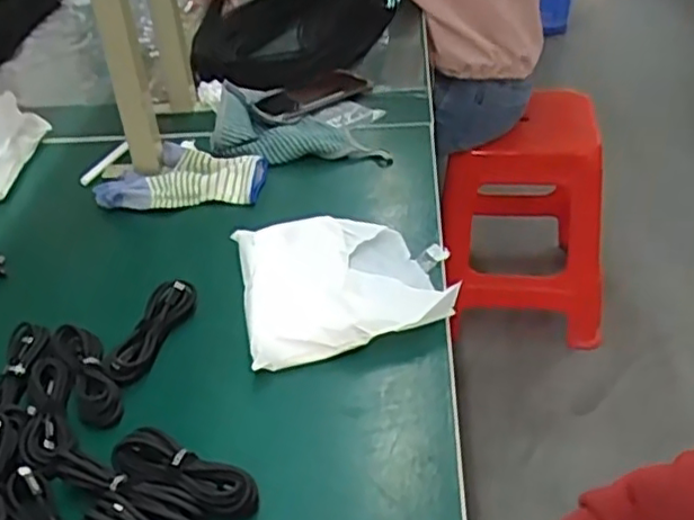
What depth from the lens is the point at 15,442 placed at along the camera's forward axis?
0.49 meters

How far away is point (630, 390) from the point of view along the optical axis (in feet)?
5.22

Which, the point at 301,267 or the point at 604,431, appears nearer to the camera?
the point at 301,267

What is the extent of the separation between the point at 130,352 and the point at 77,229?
0.840 ft

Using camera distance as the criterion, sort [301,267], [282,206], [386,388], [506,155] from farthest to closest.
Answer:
[506,155], [282,206], [301,267], [386,388]

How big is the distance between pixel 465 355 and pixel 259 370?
1.00 meters

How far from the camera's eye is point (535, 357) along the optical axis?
1562 mm

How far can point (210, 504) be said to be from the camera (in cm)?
45.3

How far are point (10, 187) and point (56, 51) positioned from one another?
1.913 ft

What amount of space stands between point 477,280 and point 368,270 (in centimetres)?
100.4

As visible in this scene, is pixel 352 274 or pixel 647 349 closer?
pixel 352 274

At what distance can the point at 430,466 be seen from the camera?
47.9 centimetres

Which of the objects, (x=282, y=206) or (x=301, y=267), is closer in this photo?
(x=301, y=267)

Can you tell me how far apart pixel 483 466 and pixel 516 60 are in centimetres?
73.2

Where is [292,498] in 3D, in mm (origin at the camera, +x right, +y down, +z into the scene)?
(-36, 158, 472)

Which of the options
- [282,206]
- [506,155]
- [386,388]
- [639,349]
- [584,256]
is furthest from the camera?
[584,256]

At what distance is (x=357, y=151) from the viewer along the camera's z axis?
2.732ft

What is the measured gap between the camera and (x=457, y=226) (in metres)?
1.62

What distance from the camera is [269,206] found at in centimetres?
78.4

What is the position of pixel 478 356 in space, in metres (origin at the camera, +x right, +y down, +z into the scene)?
(0.274, 0.202, 1.510)

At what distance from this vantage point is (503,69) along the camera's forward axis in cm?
129.1

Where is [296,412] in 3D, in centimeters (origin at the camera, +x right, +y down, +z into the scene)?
(-3.7, 11.3, 53.0)

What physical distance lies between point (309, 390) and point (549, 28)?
2.39 metres
